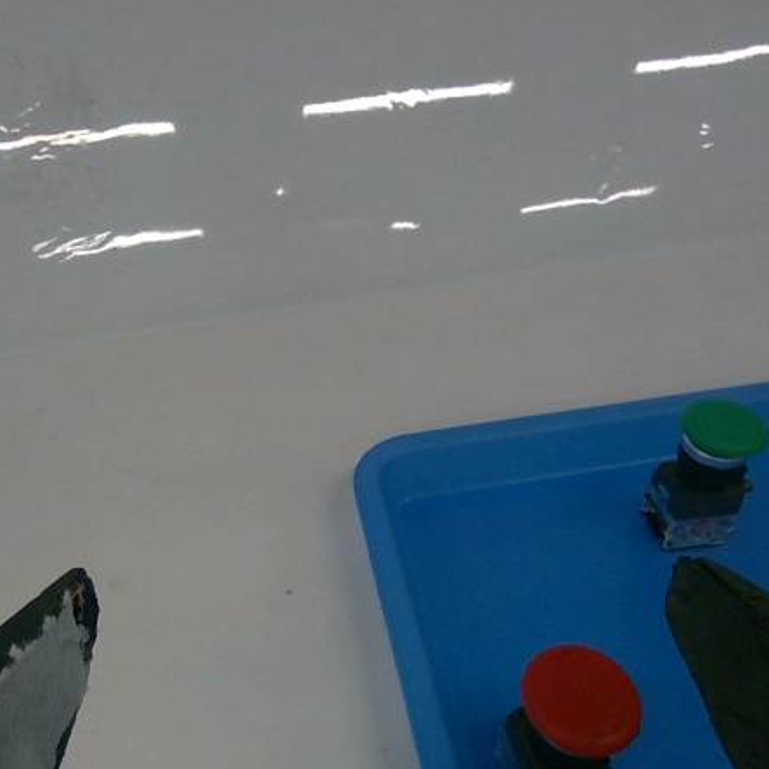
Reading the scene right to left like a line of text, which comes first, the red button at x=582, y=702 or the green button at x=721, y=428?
The green button

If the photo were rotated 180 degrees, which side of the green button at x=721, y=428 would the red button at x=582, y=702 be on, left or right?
Right

